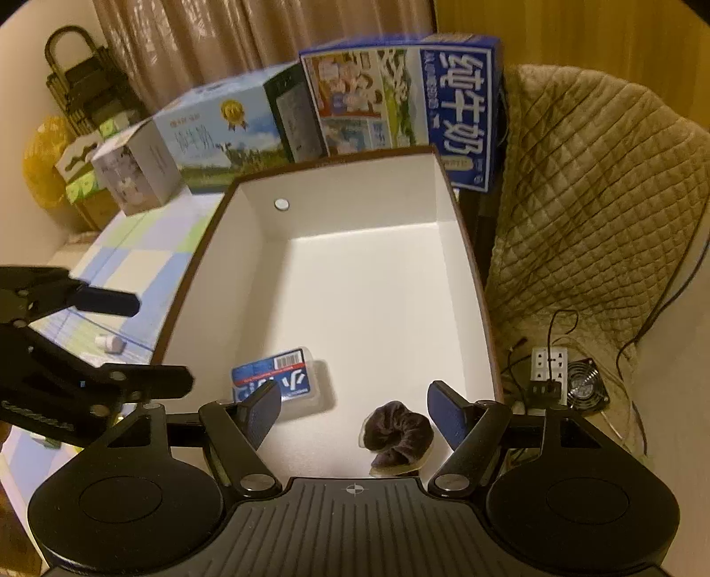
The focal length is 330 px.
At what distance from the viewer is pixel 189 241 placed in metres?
0.51

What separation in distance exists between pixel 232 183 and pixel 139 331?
0.25 m

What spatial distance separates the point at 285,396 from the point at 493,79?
1.336ft

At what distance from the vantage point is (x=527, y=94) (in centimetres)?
32.6

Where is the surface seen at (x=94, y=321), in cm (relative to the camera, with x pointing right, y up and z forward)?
(-44.7, -2.5, 44.5)

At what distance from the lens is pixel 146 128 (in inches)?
20.56

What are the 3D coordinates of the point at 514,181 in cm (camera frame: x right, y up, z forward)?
(24.2, 19.0, 43.5)

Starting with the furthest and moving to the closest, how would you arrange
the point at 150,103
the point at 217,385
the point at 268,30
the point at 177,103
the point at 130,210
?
the point at 150,103 → the point at 268,30 → the point at 130,210 → the point at 177,103 → the point at 217,385

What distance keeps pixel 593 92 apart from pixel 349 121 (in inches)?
14.48

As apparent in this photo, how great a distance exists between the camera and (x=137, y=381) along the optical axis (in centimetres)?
12.3

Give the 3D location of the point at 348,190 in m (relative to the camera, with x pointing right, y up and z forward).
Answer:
(-0.007, 0.139, 0.381)

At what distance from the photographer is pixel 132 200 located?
599 mm

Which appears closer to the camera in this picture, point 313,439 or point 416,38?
point 313,439

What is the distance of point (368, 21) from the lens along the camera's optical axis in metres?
0.91

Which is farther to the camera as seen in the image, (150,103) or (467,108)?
(150,103)

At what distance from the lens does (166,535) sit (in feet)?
0.12

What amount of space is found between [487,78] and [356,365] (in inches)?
14.10

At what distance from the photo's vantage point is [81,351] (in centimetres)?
41.0

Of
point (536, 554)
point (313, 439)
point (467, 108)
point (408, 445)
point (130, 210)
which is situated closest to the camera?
point (536, 554)

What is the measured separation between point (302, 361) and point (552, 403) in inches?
16.98

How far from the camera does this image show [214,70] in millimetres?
1201

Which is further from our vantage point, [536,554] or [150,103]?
[150,103]

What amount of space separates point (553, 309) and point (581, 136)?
0.36m
